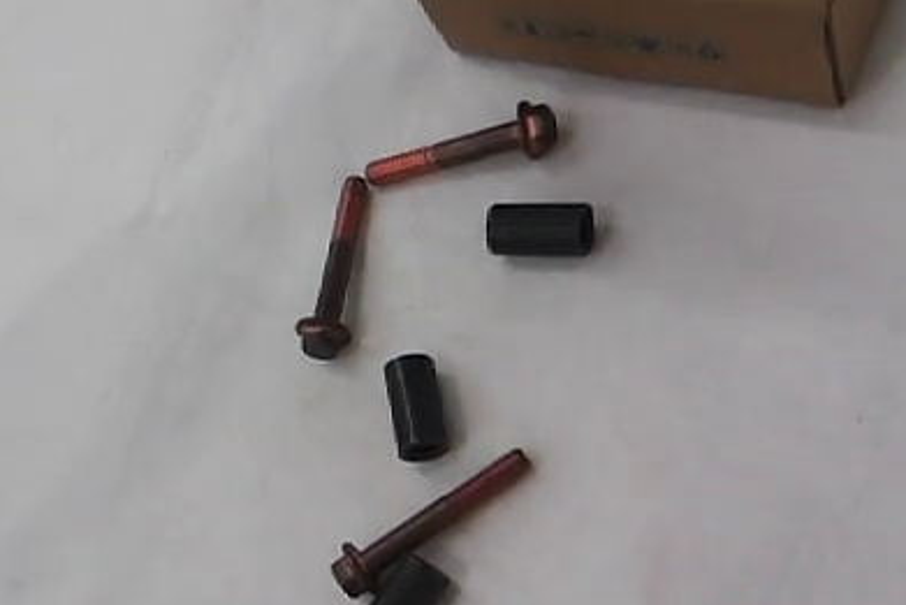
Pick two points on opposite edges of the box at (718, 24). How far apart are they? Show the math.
Actual size ~ 14.0 cm
Edge pixels: (436, 24), (877, 24)
Size in pixels = 877 - 436 = 441 px
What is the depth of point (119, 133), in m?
0.46
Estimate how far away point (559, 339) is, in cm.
35.8
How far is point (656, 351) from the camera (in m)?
0.34
